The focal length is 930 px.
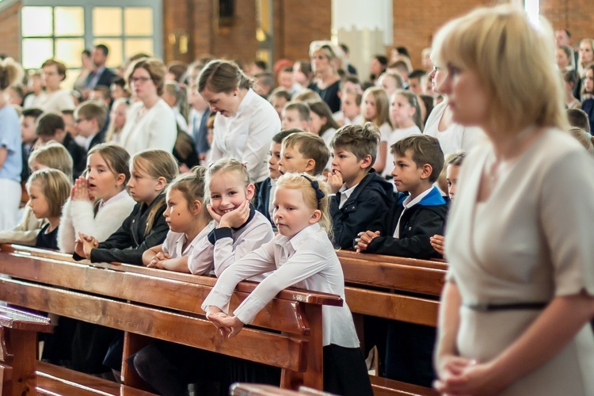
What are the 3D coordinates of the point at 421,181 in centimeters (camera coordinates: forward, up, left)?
(503, 9, -67)

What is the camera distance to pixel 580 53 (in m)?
11.0

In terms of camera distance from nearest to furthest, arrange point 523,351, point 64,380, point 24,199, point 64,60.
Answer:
point 523,351
point 64,380
point 24,199
point 64,60

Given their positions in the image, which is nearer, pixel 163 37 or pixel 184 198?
pixel 184 198

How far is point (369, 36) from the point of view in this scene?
14188 millimetres

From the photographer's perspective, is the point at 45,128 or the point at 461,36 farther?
the point at 45,128

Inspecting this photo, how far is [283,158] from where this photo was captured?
551 centimetres

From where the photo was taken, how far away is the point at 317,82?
444 inches

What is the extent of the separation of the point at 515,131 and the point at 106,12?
670 inches

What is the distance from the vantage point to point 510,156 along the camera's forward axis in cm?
203

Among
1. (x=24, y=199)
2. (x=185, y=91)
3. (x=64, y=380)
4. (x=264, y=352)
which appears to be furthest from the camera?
(x=185, y=91)

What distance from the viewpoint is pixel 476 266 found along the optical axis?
202 cm

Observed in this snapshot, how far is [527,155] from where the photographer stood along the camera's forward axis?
1984 millimetres

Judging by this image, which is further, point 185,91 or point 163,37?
point 163,37

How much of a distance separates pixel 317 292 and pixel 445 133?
2.38 meters

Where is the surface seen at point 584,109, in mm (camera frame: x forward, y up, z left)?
(9414, 893, -2913)

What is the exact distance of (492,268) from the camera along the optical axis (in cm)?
199

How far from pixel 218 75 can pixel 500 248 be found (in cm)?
441

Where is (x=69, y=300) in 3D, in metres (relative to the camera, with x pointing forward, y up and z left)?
(5.07, -0.56, 1.24)

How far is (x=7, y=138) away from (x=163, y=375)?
427 centimetres

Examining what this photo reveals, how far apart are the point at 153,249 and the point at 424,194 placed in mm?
1507

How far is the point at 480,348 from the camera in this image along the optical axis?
2.04m

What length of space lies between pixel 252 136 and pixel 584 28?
9294 mm
